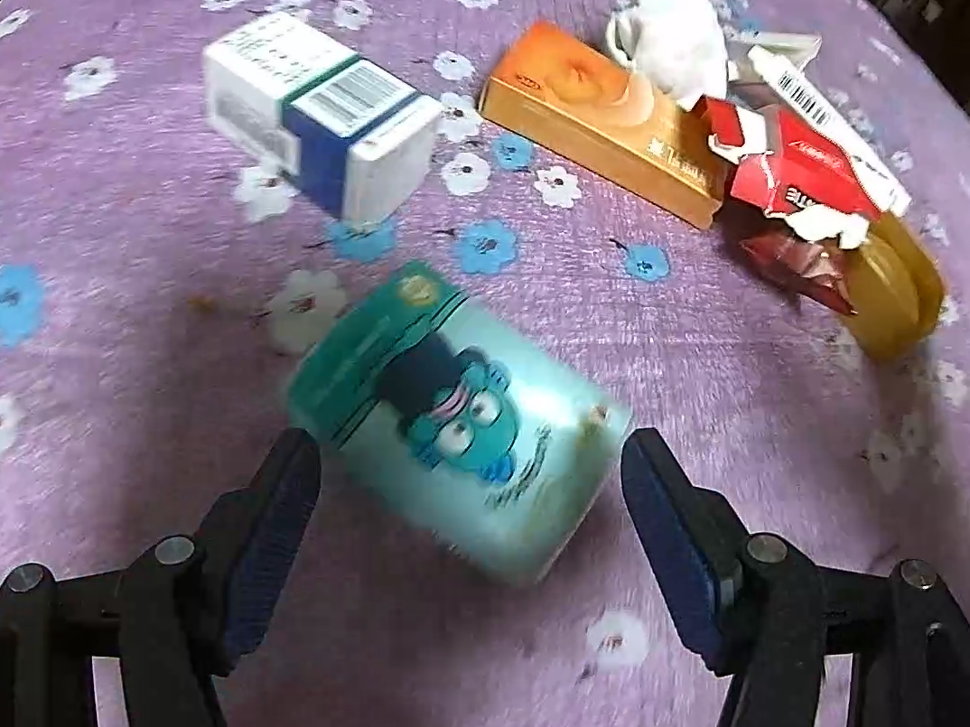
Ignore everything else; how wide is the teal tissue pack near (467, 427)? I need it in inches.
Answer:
approximately 2.2 in
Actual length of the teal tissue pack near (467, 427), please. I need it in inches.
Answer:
approximately 3.0 in
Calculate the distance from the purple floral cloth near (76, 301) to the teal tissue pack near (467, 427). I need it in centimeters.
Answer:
approximately 12.1 cm
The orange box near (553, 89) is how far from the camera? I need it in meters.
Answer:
approximately 0.197 m
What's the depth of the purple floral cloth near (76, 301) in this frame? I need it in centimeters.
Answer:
approximately 13.5 cm
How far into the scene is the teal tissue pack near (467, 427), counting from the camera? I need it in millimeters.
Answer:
approximately 129 mm
